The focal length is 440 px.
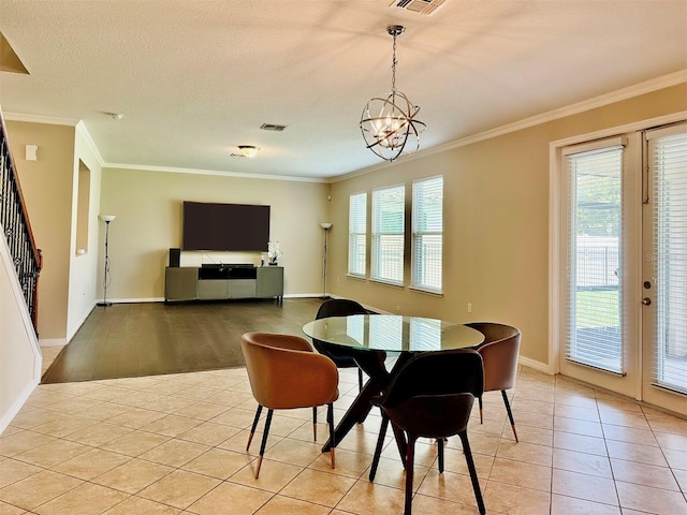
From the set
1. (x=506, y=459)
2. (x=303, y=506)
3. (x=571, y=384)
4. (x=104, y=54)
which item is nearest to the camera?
(x=303, y=506)

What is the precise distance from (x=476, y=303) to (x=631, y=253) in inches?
77.3

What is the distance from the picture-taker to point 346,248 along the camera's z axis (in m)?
8.87

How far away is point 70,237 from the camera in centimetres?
500

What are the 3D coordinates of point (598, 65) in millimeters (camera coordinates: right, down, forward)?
(1843, -1385, 3195)

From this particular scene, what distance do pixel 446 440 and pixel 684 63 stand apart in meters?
3.08

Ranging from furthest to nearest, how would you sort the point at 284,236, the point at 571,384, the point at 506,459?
the point at 284,236 → the point at 571,384 → the point at 506,459

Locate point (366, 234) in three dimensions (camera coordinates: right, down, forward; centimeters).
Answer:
(42, -42, 804)

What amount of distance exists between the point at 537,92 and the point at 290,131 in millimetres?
2813

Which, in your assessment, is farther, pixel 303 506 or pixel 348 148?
pixel 348 148

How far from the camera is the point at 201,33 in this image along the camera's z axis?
113 inches

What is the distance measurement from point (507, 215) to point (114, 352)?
14.9 ft

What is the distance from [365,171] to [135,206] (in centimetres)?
433

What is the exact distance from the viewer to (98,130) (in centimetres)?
548

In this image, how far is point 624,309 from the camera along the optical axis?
143 inches

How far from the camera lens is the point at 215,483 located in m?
2.24

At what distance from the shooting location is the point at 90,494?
83.8 inches

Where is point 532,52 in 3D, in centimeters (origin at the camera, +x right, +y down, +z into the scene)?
(129, -140, 300)

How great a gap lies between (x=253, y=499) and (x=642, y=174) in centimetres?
362

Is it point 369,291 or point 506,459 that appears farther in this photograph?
point 369,291

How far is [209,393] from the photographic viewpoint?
361cm

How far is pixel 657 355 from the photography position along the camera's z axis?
11.2 feet

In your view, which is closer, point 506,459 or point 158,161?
point 506,459
